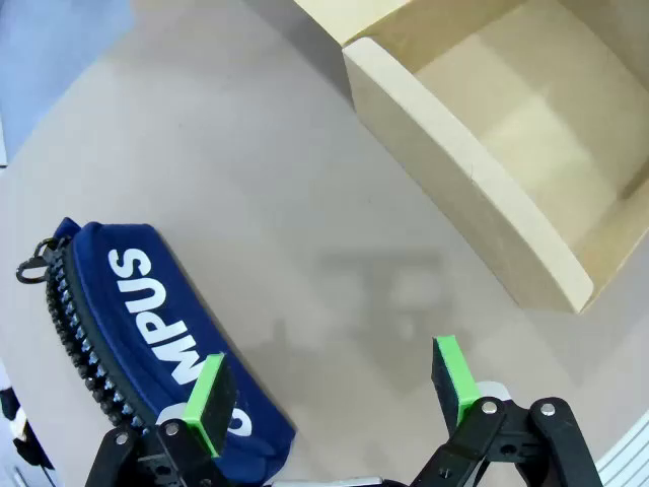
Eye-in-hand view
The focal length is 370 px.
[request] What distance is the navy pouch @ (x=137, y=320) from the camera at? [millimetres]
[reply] 208
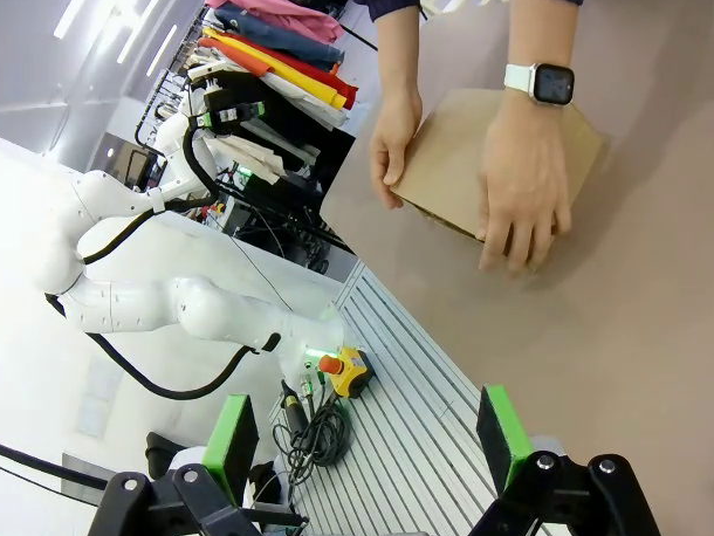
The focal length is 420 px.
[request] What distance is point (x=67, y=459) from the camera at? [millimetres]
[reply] 1917
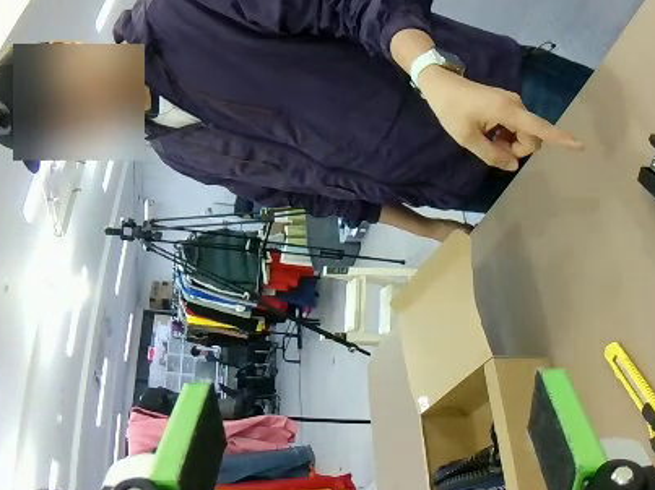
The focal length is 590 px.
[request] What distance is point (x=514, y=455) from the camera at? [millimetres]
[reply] 619
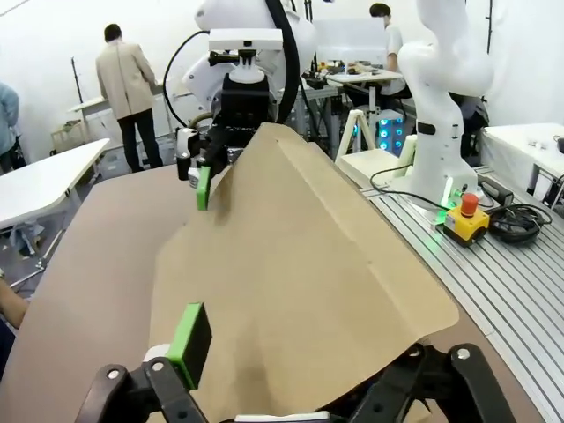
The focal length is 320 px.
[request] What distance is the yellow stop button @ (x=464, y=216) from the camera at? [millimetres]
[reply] 604
